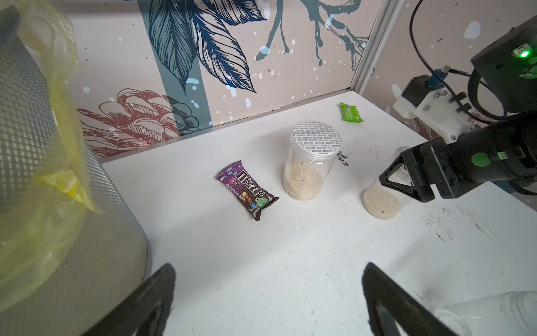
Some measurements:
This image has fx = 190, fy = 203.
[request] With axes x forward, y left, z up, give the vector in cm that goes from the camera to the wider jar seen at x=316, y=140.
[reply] (30.4, -7.9, 3.5)
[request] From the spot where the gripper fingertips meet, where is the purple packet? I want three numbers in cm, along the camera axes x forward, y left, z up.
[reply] (24.8, 2.3, -0.7)
